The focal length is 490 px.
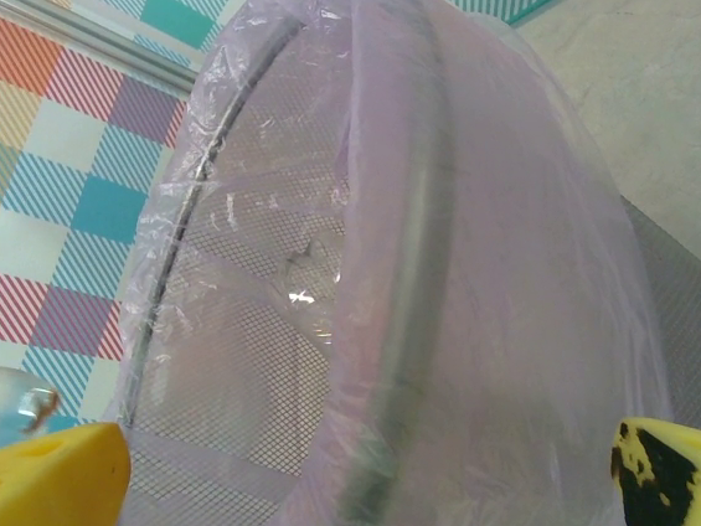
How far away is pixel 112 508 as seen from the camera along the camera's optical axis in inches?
3.53

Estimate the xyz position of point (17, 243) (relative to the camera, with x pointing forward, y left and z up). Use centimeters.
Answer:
(68.3, 46.4, 2.7)

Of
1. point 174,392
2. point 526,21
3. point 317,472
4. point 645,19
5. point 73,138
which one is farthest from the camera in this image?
point 73,138

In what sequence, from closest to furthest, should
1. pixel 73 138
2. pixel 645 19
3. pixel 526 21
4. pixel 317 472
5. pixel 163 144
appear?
1. pixel 317 472
2. pixel 645 19
3. pixel 526 21
4. pixel 73 138
5. pixel 163 144

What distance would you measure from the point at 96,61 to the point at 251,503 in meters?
0.745

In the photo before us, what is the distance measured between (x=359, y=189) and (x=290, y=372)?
247mm

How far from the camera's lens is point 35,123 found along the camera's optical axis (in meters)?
0.708

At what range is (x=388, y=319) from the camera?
79mm

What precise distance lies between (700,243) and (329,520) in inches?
12.84

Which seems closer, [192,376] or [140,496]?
[140,496]

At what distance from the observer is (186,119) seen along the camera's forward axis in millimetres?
274

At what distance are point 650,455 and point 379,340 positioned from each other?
0.050 meters

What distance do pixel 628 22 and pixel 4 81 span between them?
782 mm

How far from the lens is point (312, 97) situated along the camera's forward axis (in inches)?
9.63

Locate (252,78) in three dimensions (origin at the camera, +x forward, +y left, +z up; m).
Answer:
(0.238, 0.048, 0.090)

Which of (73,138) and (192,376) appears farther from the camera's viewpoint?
(73,138)

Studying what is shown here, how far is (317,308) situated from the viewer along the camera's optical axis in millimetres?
306

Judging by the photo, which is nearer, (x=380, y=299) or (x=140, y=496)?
(x=380, y=299)

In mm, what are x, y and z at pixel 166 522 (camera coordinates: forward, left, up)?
(238, 89, -127)

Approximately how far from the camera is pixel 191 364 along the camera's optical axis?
292 millimetres

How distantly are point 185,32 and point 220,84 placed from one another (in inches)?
21.94

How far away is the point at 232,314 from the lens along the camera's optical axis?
307 millimetres

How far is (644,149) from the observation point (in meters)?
0.356
